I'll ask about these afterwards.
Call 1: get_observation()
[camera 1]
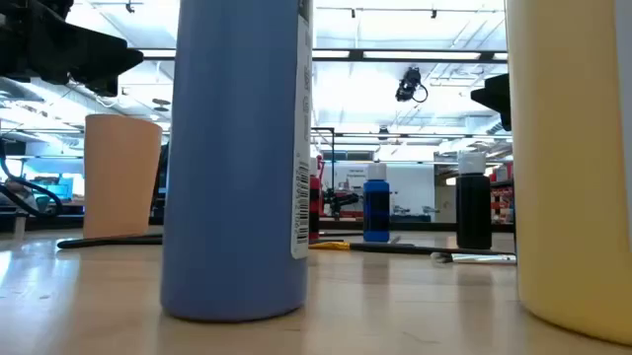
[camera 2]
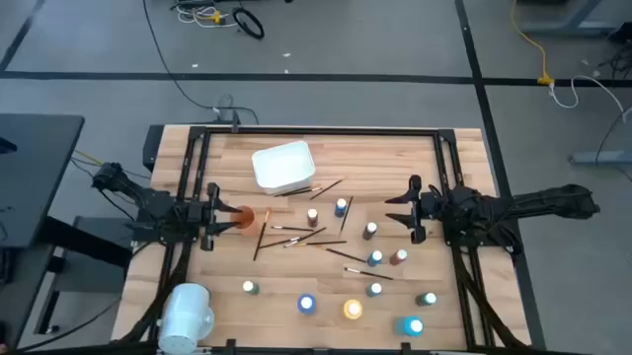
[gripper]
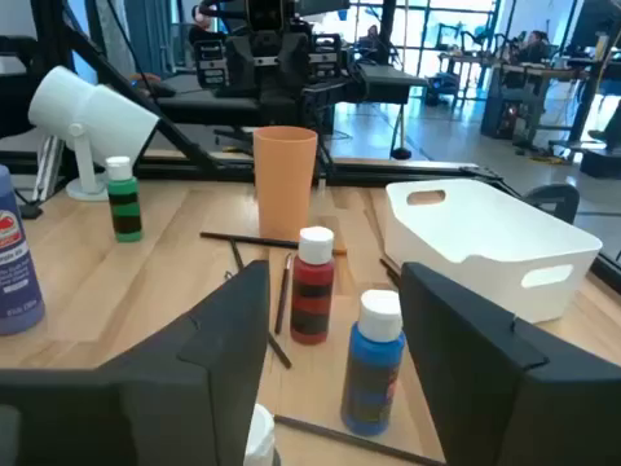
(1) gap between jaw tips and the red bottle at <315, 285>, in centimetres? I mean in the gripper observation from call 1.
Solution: 22.4 cm.
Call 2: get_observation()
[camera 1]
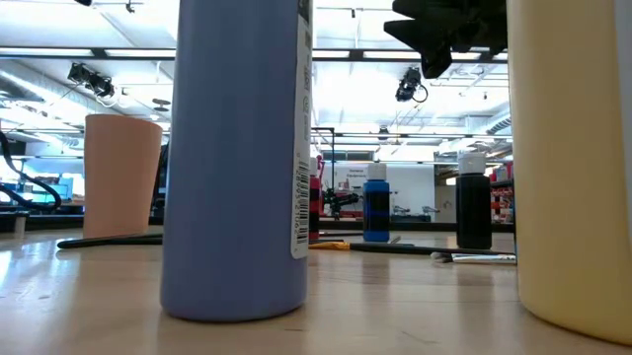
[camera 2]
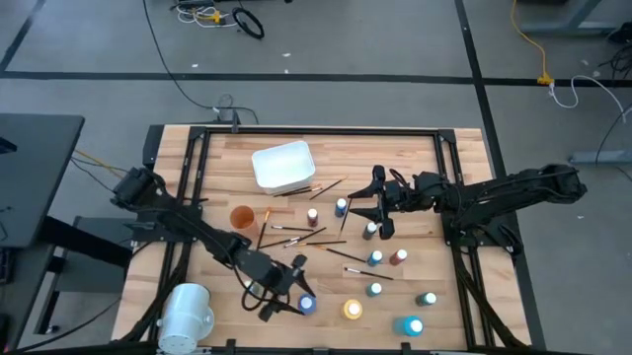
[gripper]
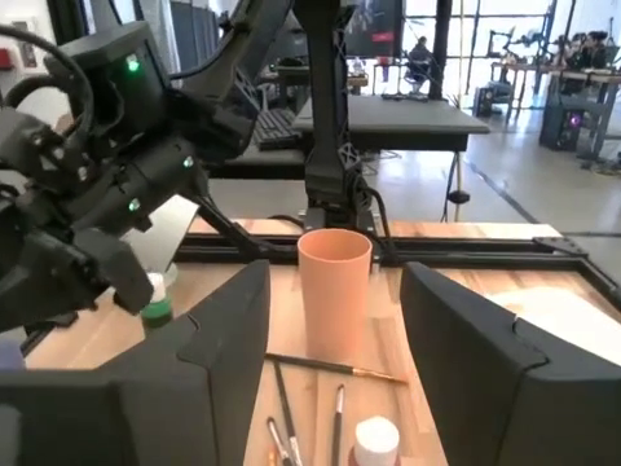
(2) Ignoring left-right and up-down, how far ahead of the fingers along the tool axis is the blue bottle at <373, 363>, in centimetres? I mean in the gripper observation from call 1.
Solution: 11.0 cm.
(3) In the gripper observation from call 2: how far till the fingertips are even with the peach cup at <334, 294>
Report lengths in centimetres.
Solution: 28.0 cm.
